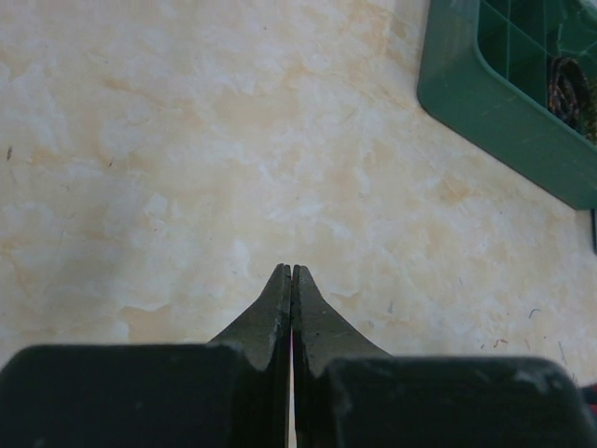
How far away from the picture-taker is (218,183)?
0.294 meters

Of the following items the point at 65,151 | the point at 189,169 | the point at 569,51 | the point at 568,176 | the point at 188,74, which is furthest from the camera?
the point at 569,51

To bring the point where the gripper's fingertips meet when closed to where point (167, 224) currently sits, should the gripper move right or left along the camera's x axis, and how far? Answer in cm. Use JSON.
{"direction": "left", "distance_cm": 8.5}

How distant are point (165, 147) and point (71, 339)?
5.41 inches

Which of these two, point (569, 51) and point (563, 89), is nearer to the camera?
point (563, 89)

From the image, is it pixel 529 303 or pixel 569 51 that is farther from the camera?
pixel 569 51

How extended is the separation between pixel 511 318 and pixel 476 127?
0.647 ft

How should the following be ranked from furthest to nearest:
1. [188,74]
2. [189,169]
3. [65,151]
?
[188,74] → [189,169] → [65,151]

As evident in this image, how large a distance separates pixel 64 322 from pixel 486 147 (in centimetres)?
43.2

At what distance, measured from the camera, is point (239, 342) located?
7.8cm

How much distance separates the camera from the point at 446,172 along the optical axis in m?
0.415

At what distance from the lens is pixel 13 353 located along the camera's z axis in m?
0.210

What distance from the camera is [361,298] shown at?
32.3 cm

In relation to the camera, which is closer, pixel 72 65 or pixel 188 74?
pixel 72 65

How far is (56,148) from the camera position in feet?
0.816

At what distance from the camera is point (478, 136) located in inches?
17.13

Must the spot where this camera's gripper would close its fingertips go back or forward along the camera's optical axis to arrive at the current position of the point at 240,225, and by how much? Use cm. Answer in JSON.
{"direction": "forward", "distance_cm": 14.4}

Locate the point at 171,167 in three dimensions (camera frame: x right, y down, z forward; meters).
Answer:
(-0.089, -0.040, 0.280)

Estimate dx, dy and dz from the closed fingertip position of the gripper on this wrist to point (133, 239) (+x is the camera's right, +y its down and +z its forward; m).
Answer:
(-0.103, -0.009, 0.106)

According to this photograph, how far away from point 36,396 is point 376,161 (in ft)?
1.191

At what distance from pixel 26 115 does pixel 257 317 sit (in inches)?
9.35

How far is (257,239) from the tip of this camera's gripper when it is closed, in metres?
0.150

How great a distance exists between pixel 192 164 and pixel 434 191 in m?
0.238

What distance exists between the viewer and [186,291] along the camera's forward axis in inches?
10.29

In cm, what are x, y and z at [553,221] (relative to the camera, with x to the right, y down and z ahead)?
(30.4, -0.3, 48.2)

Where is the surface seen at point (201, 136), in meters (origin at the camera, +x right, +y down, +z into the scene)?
(-0.073, -0.065, 0.298)

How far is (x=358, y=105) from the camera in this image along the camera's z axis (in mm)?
383
